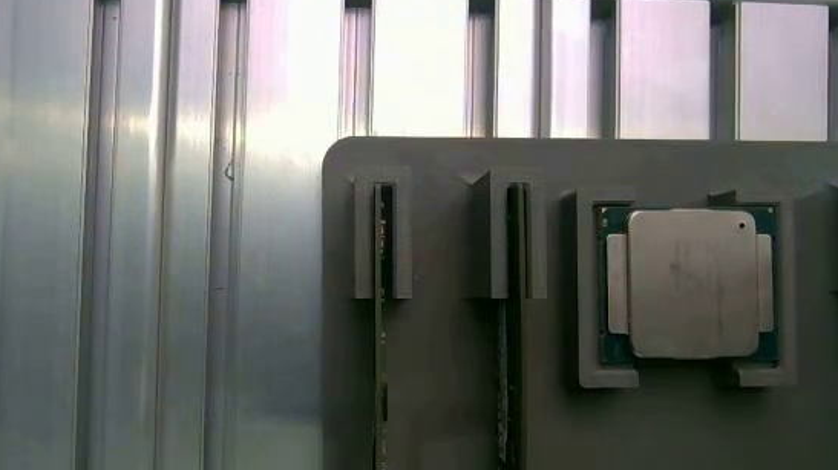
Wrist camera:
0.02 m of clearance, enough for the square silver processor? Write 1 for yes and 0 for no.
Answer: 0
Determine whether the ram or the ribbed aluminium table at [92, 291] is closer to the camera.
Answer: The ram, it seems.
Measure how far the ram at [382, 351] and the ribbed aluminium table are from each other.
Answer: roughly 0.094 m
